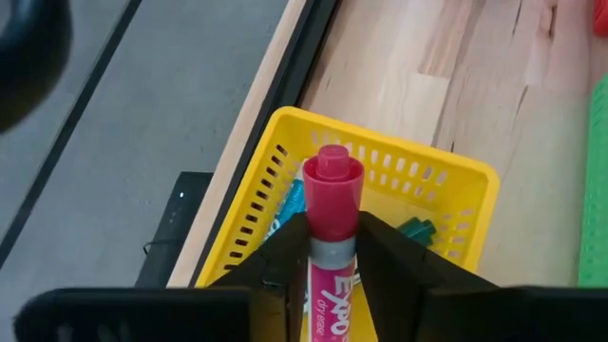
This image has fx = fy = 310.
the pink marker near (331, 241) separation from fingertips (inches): 0.4
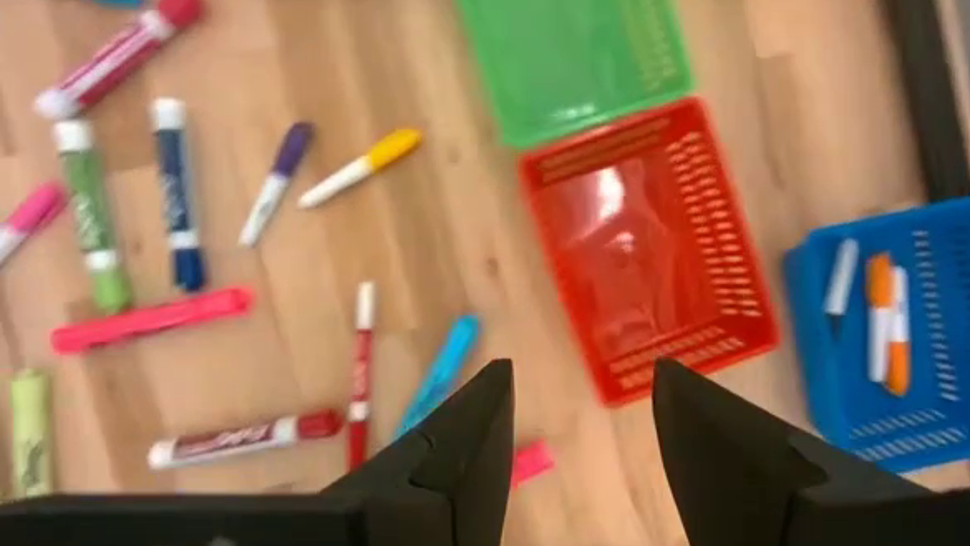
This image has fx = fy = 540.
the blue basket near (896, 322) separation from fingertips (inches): 13.4
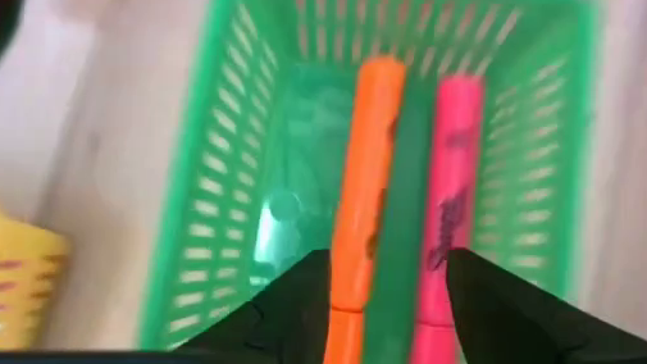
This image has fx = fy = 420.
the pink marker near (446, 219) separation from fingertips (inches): 1.9
